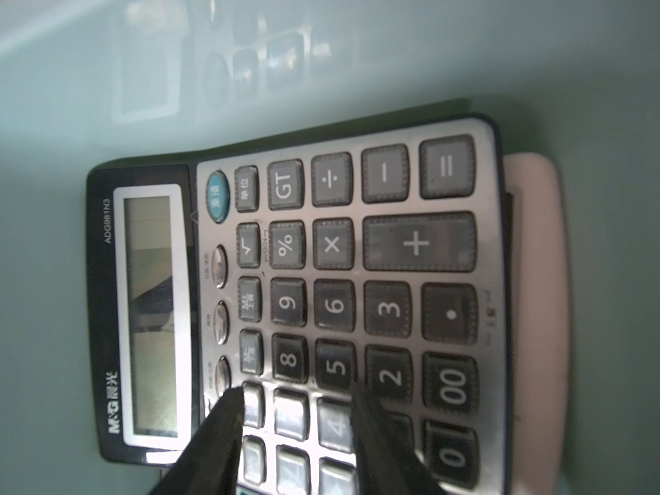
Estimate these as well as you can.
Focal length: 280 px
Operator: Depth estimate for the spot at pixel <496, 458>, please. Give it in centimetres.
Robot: Around 8.9 centimetres.
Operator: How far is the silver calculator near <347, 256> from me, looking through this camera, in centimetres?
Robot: Around 10.0 centimetres.
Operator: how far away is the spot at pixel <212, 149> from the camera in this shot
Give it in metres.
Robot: Around 0.118 metres.
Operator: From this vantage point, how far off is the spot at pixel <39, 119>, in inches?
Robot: Around 3.2 inches.
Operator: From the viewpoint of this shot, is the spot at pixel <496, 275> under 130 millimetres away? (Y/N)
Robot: Y.
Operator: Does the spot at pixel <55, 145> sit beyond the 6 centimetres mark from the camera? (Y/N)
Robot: Y.
